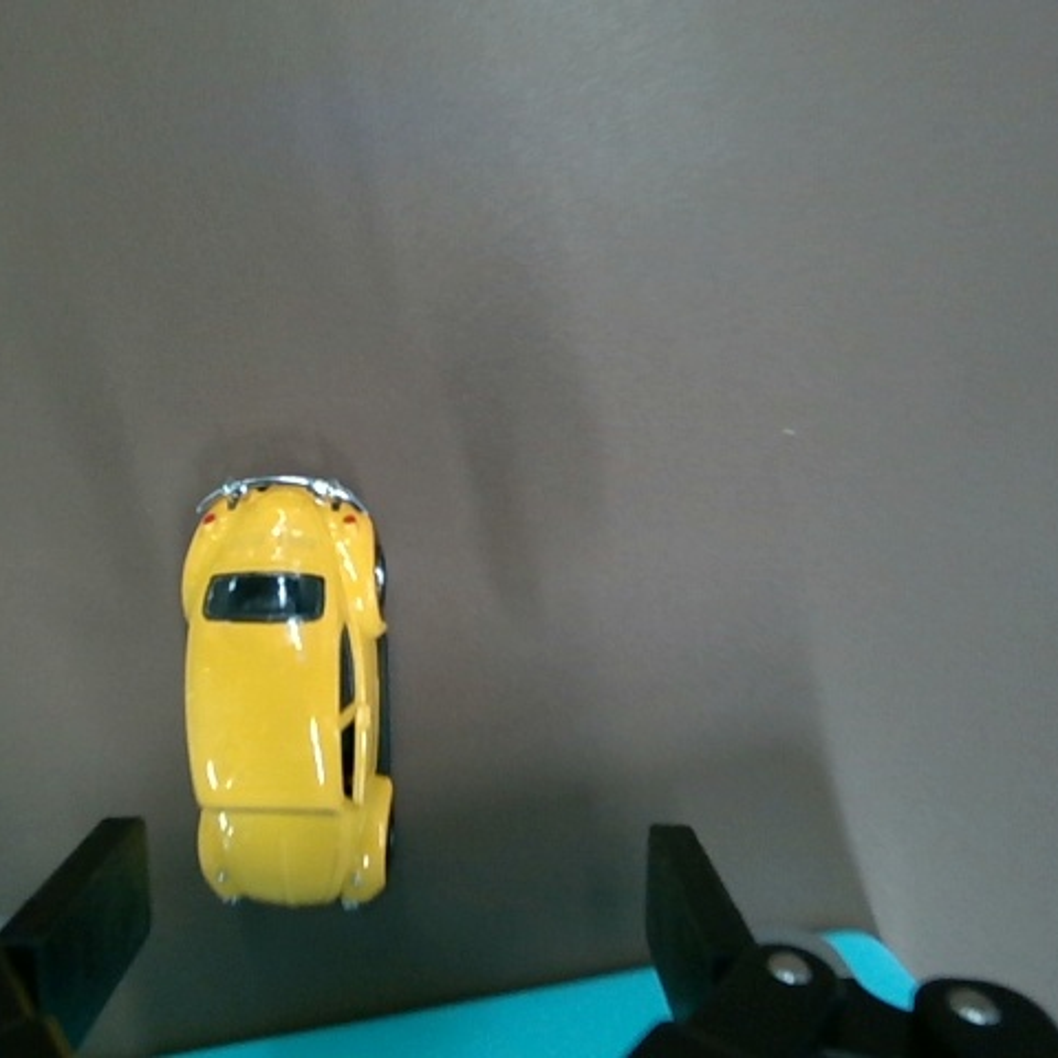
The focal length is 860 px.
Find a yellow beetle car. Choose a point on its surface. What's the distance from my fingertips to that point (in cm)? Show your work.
Where the fingertips would meet: at (405, 843), depth: about 16.4 cm
Yellow beetle car: at (283, 571), depth: about 18.8 cm
Ahead = object depth - fingertip depth = 18.8 - 16.4 = 2.4 cm
Right of the fingertips: about -2.8 cm
Down from the fingertips: about -5.1 cm
Straight-line distance = sqrt(ahead^2 + right^2 + down^2) = sqrt(2.4^2 + (-2.8)^2 + (-5.1)^2) = 6.3 cm
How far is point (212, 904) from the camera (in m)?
0.230
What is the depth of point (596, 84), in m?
0.194
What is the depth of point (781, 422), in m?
0.206
